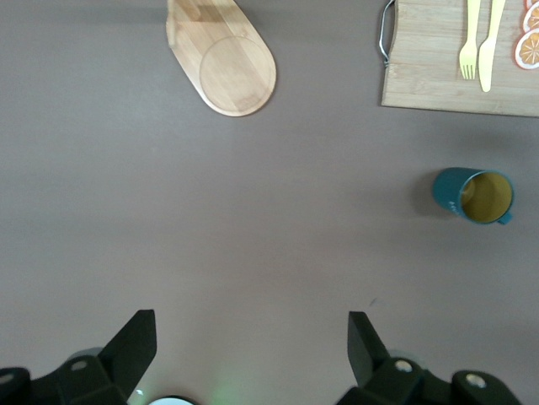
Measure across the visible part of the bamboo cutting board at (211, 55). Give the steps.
True size ≈ 13.5 cm
Endpoints: (185, 73), (254, 28)
Size in the image = sqrt((254 - 185)^2 + (73 - 28)^2) = 82 px
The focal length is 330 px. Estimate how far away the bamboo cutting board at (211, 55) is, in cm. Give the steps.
Depth = focal length * true size / size in the image = 330 * 13.5 / 82 = 54.3 cm
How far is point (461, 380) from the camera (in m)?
0.097
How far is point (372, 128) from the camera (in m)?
0.560
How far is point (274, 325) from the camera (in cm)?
63.9
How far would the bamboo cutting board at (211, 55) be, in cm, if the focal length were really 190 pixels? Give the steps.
Depth = focal length * true size / size in the image = 190 * 13.5 / 82 = 31.3 cm
